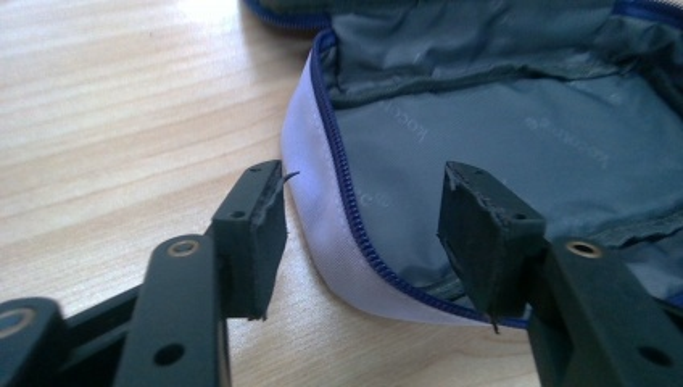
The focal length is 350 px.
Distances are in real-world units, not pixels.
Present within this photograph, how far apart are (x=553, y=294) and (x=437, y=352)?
0.073 meters

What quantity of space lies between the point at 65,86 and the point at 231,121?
73 millimetres

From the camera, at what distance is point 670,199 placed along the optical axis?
160 millimetres

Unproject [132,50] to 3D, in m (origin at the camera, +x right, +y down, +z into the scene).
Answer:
(-0.099, -0.068, 0.164)

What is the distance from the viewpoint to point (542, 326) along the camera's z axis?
0.071 m

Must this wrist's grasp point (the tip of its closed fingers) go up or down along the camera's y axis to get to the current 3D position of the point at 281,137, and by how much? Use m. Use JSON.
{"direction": "up", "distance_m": 0.020}

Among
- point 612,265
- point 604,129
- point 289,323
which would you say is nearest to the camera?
point 612,265

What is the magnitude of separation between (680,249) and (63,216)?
246mm

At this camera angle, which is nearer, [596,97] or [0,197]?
[0,197]

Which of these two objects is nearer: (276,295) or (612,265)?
(612,265)

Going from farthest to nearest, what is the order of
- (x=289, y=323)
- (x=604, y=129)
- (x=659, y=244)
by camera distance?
(x=604, y=129) → (x=659, y=244) → (x=289, y=323)

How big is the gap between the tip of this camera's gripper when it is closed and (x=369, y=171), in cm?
3.8

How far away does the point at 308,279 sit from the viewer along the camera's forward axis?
0.436ft

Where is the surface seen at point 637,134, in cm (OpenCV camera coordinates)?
(15.4, -3.1, 18.1)

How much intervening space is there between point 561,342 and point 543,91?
0.159 metres

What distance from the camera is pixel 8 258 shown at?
120mm

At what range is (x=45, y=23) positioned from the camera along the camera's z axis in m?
0.163

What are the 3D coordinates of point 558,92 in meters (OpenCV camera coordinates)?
(0.116, -0.054, 0.186)

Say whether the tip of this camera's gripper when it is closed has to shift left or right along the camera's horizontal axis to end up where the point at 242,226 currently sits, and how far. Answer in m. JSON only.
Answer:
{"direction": "left", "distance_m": 0.026}

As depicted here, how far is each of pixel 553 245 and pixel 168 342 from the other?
0.073 meters

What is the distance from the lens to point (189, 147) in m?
0.148

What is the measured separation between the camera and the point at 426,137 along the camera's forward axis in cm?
16.0

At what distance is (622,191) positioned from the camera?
0.534ft

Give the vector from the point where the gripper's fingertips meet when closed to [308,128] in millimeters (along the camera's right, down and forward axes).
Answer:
(-17, -19, 18)

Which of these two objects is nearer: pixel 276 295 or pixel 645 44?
pixel 276 295

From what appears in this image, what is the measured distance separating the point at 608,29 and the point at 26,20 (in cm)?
29.2

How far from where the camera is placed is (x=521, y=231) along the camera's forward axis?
7.4cm
